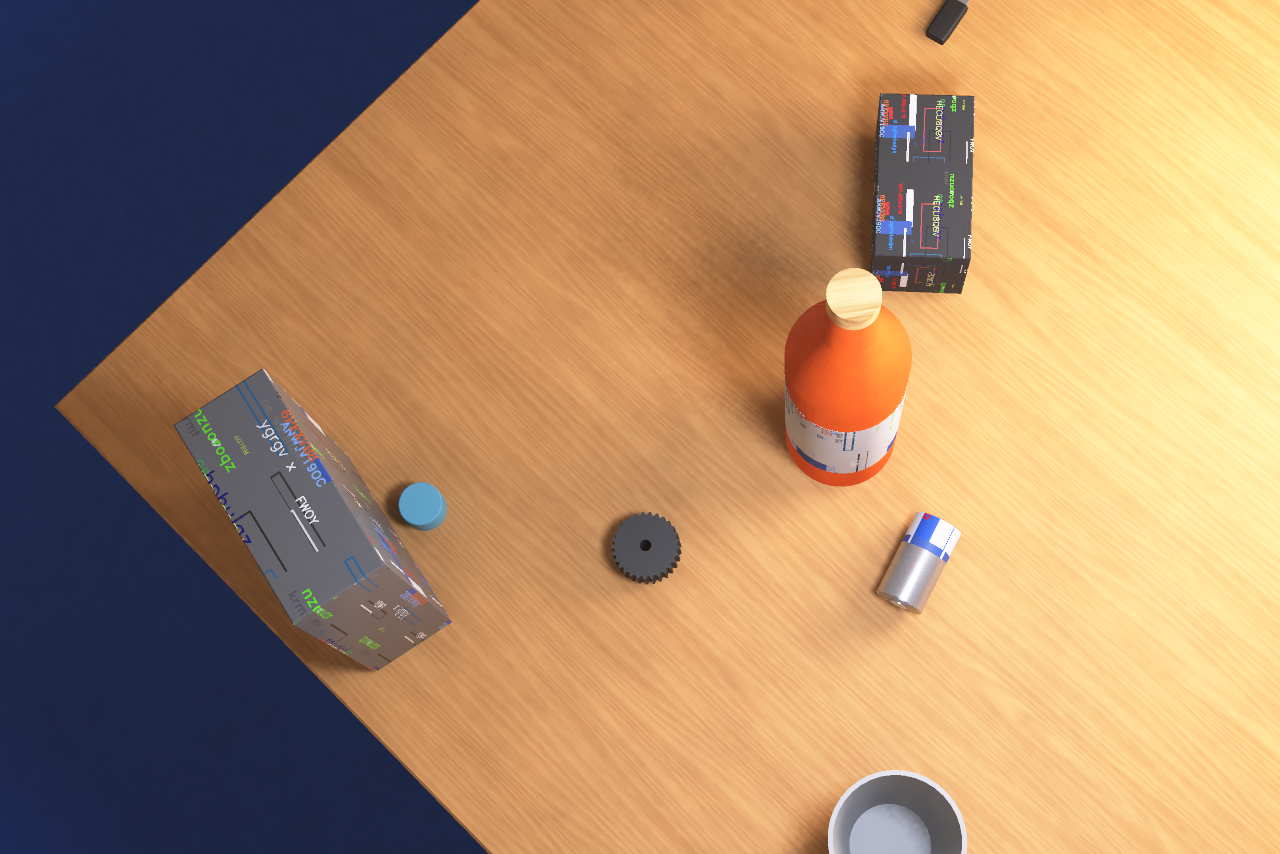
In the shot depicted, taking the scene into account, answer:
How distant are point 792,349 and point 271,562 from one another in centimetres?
32.9

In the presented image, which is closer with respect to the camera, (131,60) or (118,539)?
(118,539)

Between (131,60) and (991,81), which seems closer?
(991,81)

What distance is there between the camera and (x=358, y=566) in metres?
1.070

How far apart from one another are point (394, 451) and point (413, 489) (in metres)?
0.043

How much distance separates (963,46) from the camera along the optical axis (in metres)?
1.359

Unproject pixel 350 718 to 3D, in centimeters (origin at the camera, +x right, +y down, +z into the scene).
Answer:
(-31.8, 32.0, 204.9)

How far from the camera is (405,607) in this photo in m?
1.177

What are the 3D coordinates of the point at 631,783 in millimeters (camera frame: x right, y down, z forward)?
(-6, 238, 1245)

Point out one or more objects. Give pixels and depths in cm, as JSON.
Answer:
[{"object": "gear", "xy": [641, 537], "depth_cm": 126.6}, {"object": "cylinder", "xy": [422, 506], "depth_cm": 128.3}]

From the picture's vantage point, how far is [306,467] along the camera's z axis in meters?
1.087

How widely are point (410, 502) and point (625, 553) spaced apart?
153 mm

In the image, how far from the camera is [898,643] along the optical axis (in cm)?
125.4

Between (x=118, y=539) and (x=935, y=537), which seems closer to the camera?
(x=935, y=537)

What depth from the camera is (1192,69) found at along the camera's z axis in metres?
1.341

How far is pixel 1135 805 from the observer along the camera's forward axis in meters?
1.215

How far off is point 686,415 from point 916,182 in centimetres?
22.5

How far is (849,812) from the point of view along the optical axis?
1.181 metres
